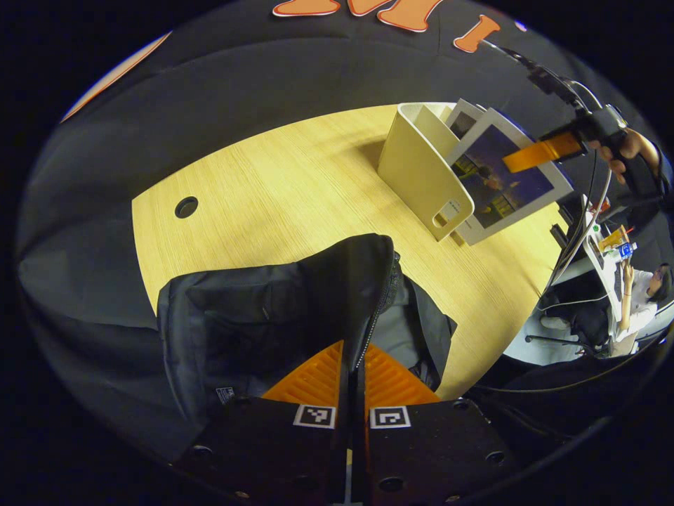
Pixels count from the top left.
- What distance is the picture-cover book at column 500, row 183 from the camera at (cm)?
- 23.4 cm
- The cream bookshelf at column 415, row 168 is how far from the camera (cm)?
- 35.1 cm
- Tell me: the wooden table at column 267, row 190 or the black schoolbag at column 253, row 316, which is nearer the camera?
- the black schoolbag
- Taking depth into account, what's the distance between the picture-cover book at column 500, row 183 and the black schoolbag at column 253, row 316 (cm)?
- 40.1 cm
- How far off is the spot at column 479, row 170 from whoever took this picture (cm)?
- 25.3 cm
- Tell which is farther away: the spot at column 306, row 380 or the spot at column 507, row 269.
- the spot at column 507, row 269
